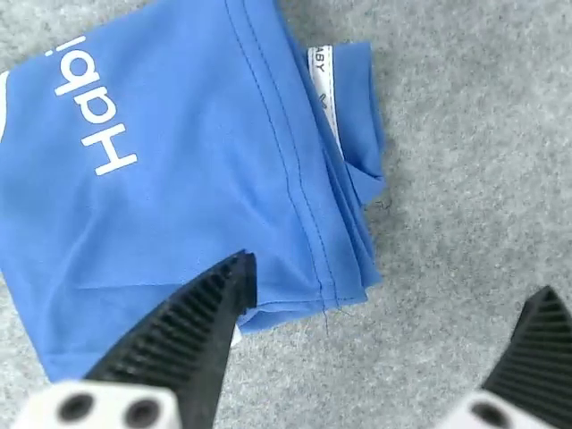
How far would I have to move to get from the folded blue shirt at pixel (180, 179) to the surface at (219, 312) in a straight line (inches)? 3 in.
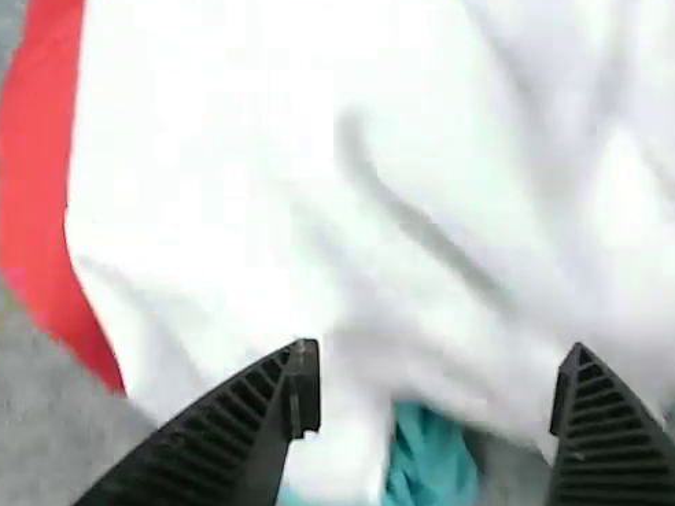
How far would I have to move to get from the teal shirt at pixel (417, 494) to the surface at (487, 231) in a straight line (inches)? 3 in.
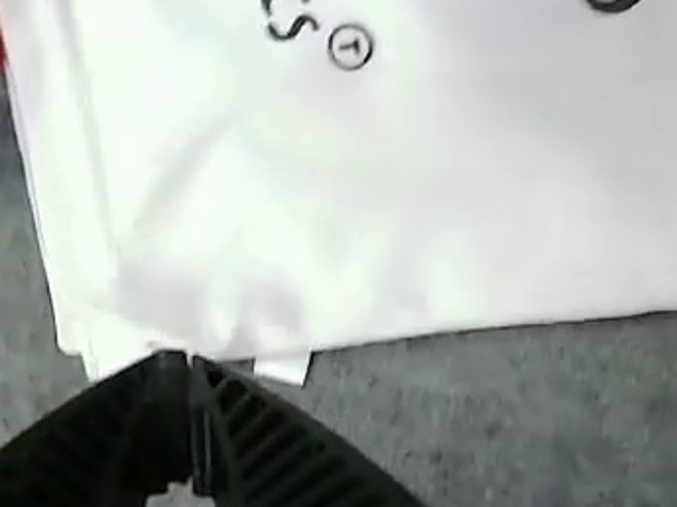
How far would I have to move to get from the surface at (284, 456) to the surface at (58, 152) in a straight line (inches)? 6 in.
